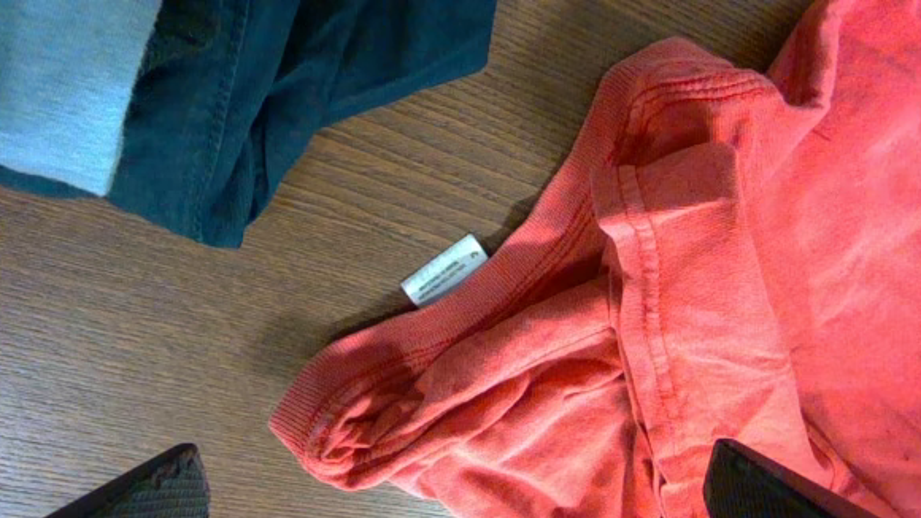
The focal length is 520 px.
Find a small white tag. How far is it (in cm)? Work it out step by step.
Pixel: (453, 264)
Edge pixels: (409, 298), (480, 246)
Span in pixels = √((480 - 409)² + (298 - 246)²) = 88 px
Physical span ≈ 3.3 cm
Depth = focal length × physical span / span in pixels = 520 × 3.3 / 88 = 19.5 cm
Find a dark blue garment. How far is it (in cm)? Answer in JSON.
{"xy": [297, 62], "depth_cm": 14.4}
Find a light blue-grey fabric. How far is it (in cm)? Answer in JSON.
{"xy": [48, 54], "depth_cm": 9.8}
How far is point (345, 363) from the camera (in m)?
0.19
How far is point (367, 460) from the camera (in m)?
0.19
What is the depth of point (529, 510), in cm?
22.0
